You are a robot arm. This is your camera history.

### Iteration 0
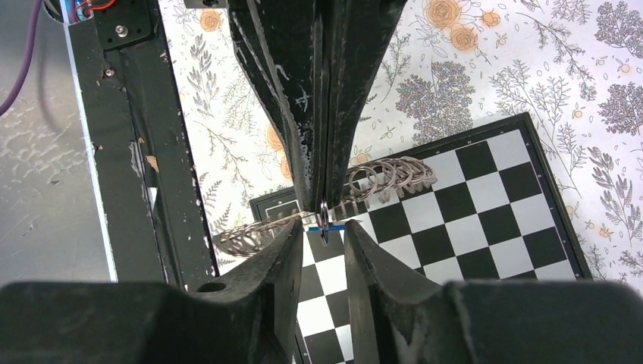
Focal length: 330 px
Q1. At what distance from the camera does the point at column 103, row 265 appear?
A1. I'd say 15.5 inches.

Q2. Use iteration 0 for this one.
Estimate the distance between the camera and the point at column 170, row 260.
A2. Somewhere near 15.3 inches.


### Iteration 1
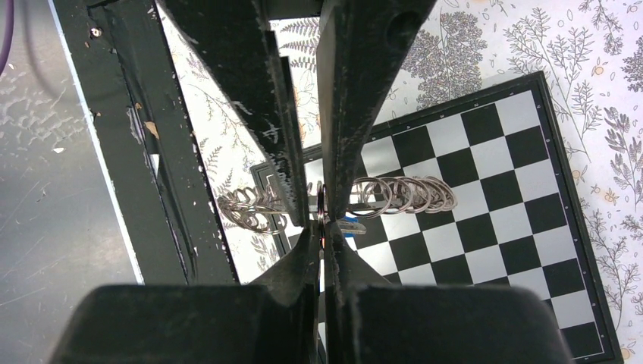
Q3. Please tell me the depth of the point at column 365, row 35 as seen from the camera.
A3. Estimated at 2.8 inches.

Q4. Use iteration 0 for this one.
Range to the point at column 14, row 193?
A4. Estimated at 16.3 inches.


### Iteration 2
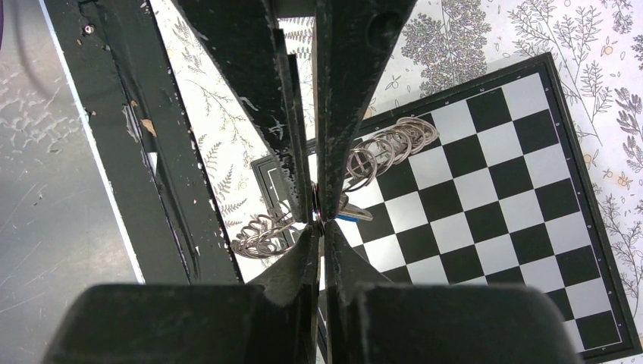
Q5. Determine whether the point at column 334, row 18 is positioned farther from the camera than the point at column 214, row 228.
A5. no


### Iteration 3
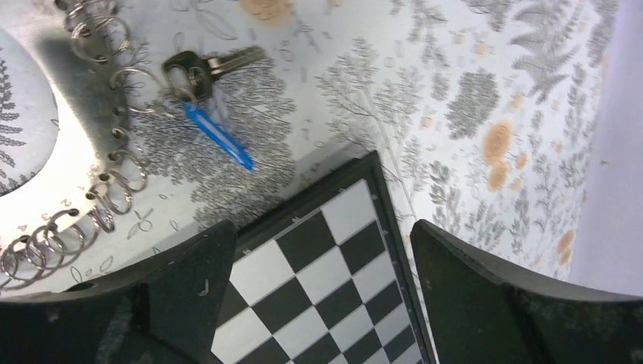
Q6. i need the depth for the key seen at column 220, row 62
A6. It's about 6.7 inches away.

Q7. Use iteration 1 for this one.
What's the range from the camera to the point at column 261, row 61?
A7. 2.9 inches.

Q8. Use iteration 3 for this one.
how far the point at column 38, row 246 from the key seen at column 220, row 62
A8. Somewhere around 5.1 inches.

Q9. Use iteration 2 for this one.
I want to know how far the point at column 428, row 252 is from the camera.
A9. About 13.5 inches.

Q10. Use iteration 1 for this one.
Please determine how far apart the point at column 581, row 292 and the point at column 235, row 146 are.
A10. About 16.0 inches apart.

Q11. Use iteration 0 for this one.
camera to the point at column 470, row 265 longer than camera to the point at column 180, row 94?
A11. no

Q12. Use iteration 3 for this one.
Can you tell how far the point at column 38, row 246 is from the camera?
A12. The point at column 38, row 246 sits about 6.3 inches away.

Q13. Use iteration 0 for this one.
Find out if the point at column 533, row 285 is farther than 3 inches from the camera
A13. no

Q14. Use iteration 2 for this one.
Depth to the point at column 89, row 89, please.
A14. The depth is 15.2 inches.

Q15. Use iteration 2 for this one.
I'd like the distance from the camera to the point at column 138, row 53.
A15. The camera is 14.9 inches from the point at column 138, row 53.

